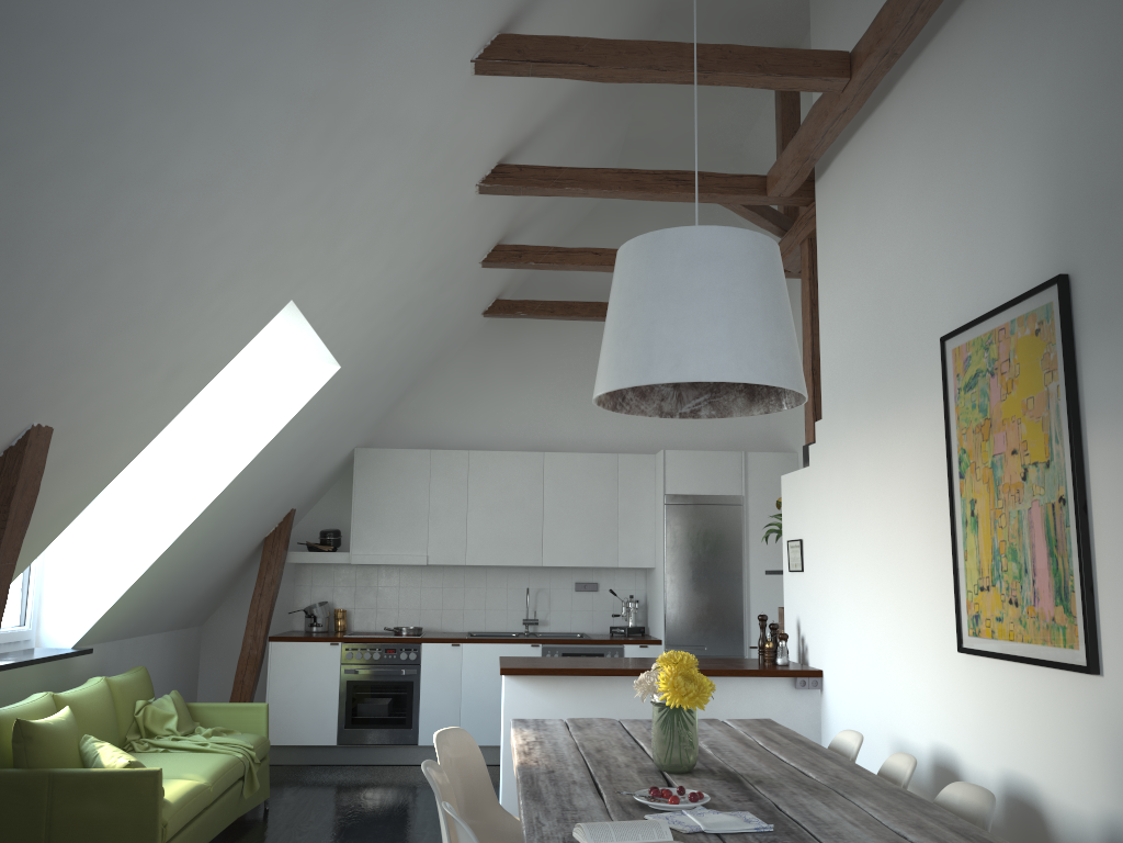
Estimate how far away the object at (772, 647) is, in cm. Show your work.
Opposite edges: (773, 624), (770, 664)
Actual size ≈ 21.9 cm
Size in pixels = √((773 − 770)² + (664 − 624)²) = 40 px
Focal length ≈ 970 px
Depth = focal length × actual size / size in pixels = 970 × 21.9 / 40 = 531.1 cm
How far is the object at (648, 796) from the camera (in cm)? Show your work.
Opposite edges: (616, 791), (669, 799)
Actual size ≈ 14.4 cm
Size in pixels = √((669 − 616)² + (799 − 791)²) = 54 px
Depth = focal length × actual size / size in pixels = 970 × 14.4 / 54 = 258.7 cm
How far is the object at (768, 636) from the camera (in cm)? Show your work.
Opposite edges: (766, 615), (766, 664)
Actual size ≈ 27.8 cm
Size in pixels = 664 − 615 = 49 px
Depth = focal length × actual size / size in pixels = 970 × 27.8 / 49 = 550.3 cm
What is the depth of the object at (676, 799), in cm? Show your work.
Opposite edges: (634, 798), (709, 795)
Actual size ≈ 20.0 cm
Size in pixels = √((709 − 634)² + (798 − 795)²) = 75 px
Depth = focal length × actual size / size in pixels = 970 × 20.0 / 75 = 258.7 cm
